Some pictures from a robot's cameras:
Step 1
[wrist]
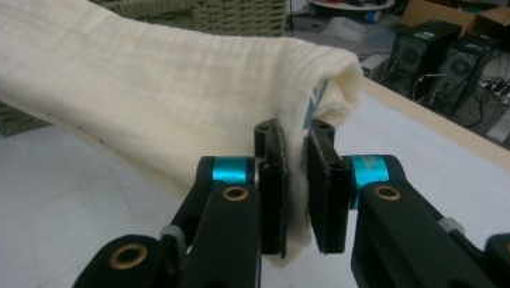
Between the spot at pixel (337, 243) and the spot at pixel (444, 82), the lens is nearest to the spot at pixel (337, 243).
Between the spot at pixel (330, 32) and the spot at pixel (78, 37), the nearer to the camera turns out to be the spot at pixel (78, 37).
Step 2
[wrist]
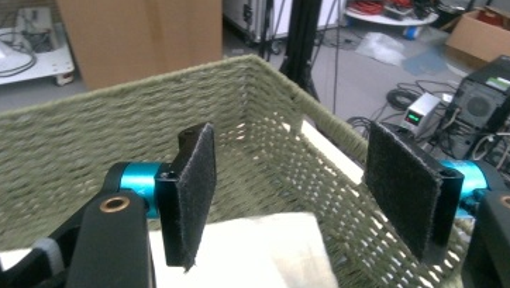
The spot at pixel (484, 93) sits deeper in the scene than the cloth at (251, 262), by 36.2 inches.
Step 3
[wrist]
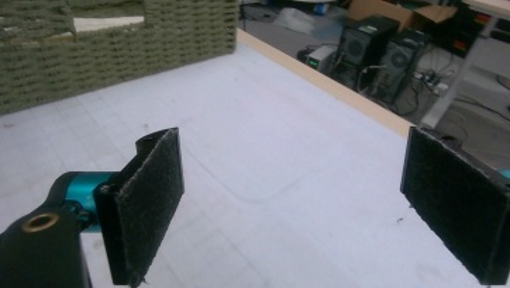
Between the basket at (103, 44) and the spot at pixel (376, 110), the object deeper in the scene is the spot at pixel (376, 110).
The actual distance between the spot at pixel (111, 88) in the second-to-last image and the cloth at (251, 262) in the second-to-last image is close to 7.3 inches.
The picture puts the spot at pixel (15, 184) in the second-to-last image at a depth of 10.3 inches.
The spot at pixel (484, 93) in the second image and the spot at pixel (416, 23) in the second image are 55.6 inches apart.
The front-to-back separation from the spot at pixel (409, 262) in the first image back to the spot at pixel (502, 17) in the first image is 77.6 inches.
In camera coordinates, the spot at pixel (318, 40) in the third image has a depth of 93.3 inches.
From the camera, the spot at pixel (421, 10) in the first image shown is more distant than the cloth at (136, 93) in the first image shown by 83.3 inches.
